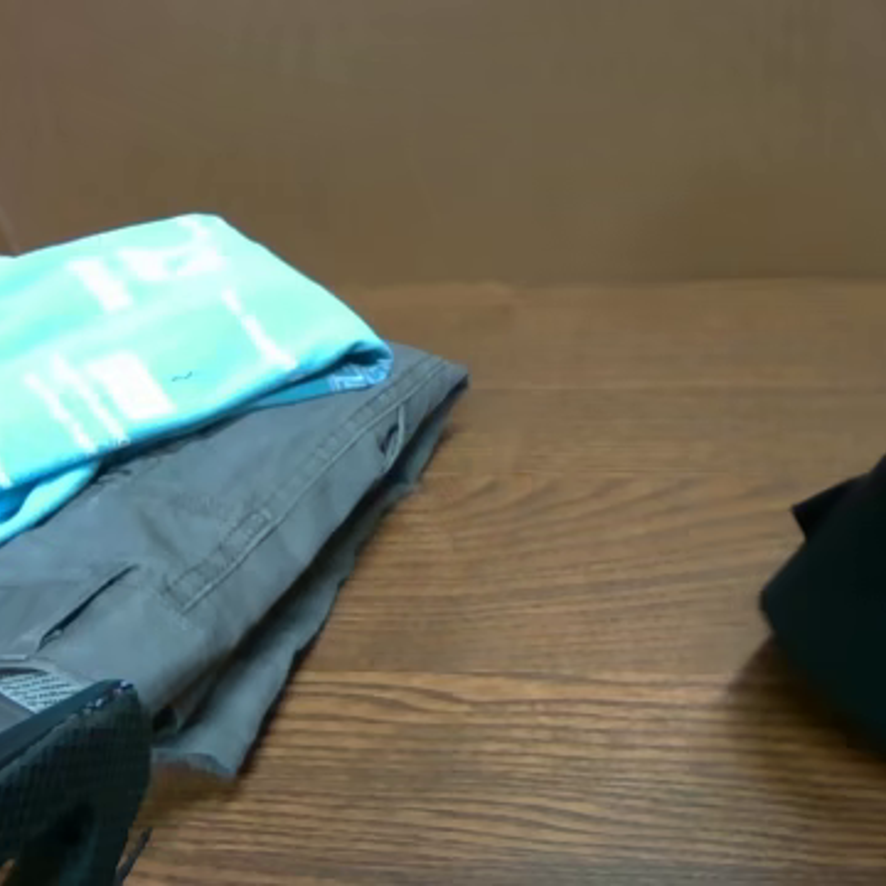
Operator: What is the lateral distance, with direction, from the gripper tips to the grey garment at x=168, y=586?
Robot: From here, 112mm left.
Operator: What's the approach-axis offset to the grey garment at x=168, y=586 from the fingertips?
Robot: Roughly 130mm ahead of the tips.
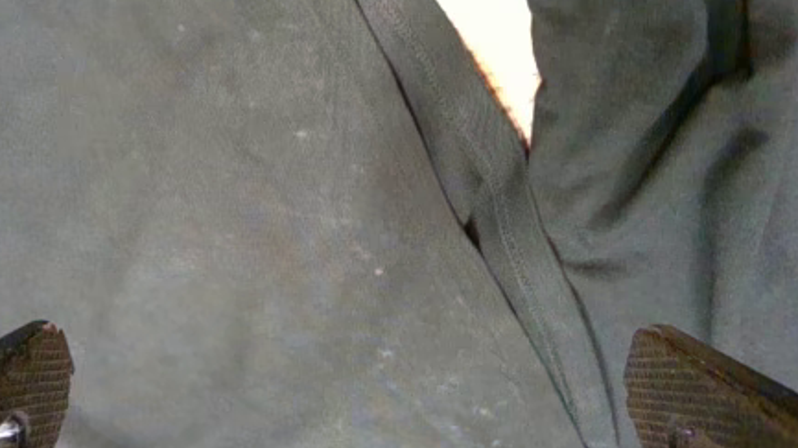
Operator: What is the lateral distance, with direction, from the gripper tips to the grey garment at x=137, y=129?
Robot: From here, 100mm left.
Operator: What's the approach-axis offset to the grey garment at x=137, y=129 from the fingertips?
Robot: Roughly 186mm ahead of the tips.
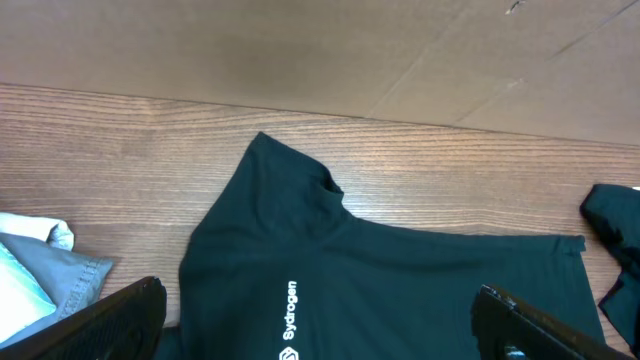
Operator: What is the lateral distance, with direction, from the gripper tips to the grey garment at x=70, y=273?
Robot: From here, 238mm left.
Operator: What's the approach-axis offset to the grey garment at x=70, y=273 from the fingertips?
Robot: Roughly 163mm ahead of the tips.
